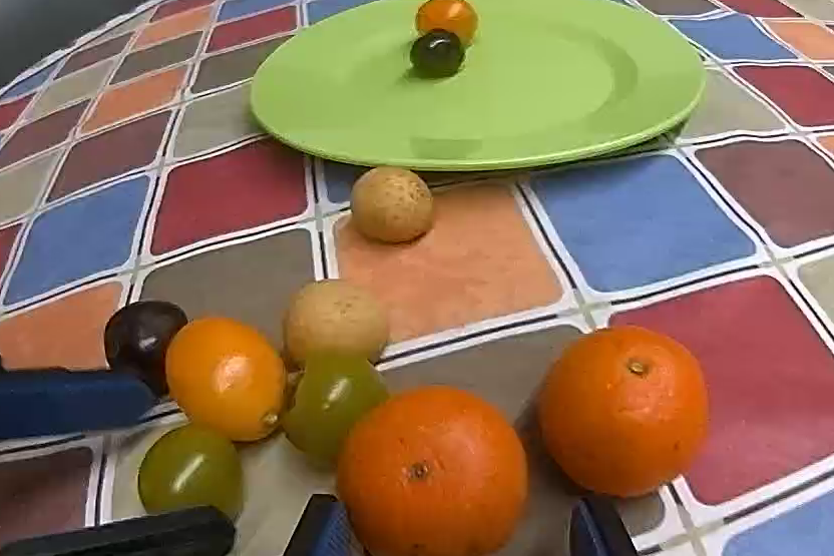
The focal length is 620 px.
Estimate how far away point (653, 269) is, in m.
0.197
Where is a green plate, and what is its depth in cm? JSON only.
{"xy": [563, 75], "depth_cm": 28.5}
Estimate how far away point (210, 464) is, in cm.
13.4
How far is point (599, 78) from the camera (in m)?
0.281
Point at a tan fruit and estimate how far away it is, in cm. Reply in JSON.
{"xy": [330, 315], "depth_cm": 16.0}
